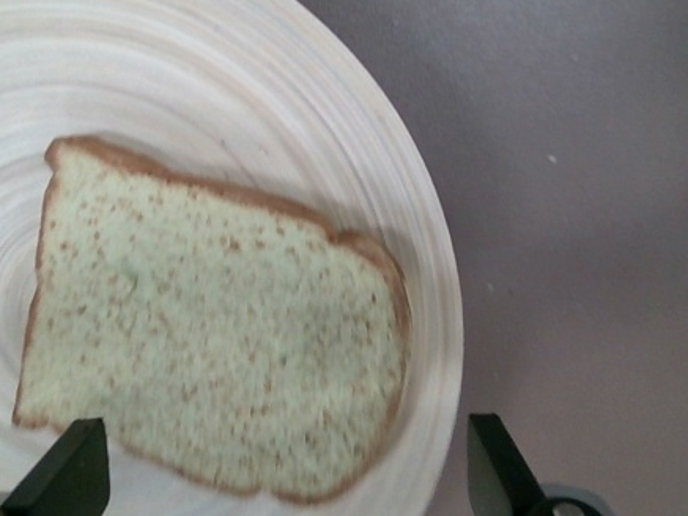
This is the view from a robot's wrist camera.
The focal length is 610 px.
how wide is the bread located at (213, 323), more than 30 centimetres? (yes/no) no
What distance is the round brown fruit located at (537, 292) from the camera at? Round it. I don't see any round brown fruit in this image.
